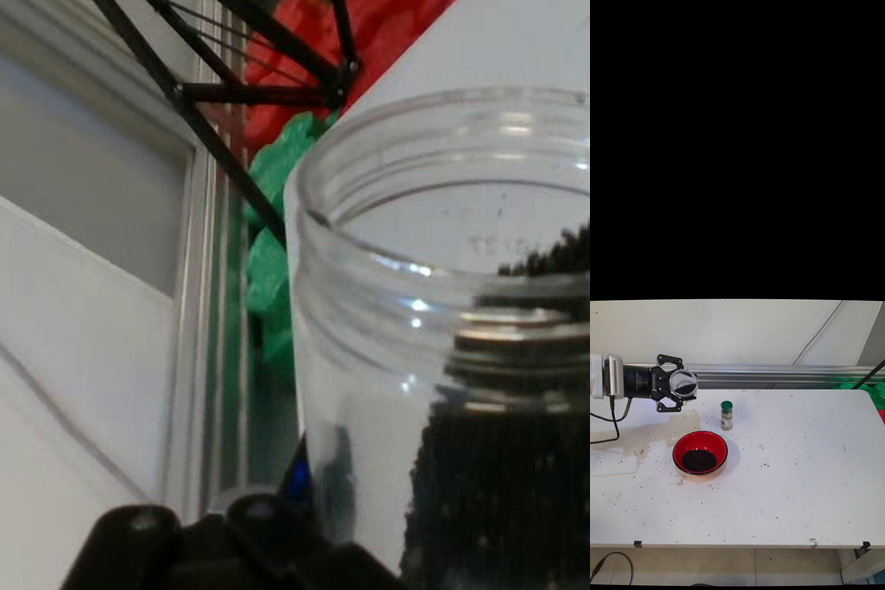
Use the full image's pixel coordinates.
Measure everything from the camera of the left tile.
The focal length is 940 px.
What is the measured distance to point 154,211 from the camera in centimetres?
106.8

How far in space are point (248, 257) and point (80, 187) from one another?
0.194 m

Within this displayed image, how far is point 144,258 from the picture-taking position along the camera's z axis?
100.1 centimetres

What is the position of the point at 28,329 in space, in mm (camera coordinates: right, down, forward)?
(-231, 30, 821)

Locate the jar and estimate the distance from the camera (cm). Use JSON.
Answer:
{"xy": [519, 391], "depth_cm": 12.4}

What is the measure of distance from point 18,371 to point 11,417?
1.81 inches

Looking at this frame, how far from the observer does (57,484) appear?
2.440 feet

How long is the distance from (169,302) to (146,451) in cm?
20.5

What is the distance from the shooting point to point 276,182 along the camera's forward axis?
98.6 cm

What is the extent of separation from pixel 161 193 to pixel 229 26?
0.966ft

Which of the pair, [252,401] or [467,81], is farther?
[252,401]

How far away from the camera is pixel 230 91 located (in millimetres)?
861

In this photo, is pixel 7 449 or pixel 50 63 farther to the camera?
pixel 50 63

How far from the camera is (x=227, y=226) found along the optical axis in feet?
3.303

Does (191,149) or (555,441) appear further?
(191,149)

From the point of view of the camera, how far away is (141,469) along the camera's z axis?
0.805 metres

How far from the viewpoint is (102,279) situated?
36.71 inches

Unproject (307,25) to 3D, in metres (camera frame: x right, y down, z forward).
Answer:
(0.015, -0.334, 1.177)
